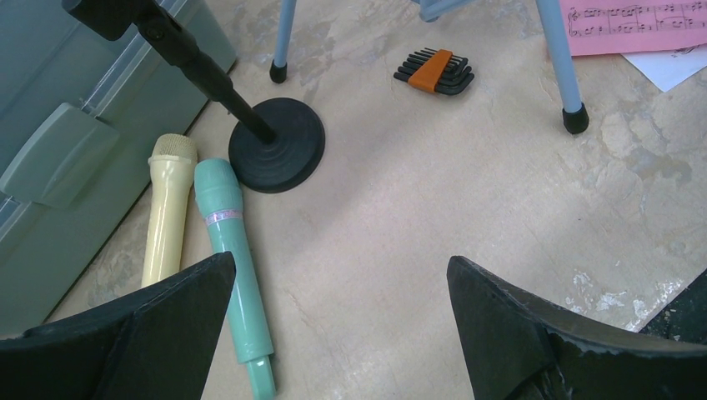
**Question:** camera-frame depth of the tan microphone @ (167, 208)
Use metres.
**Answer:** 0.371

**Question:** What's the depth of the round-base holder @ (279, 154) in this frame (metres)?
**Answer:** 0.376

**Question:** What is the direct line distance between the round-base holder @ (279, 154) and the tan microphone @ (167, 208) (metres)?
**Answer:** 0.129

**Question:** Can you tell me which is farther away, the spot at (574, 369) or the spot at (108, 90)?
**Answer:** spot at (108, 90)

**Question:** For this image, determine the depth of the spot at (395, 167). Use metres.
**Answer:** 0.360

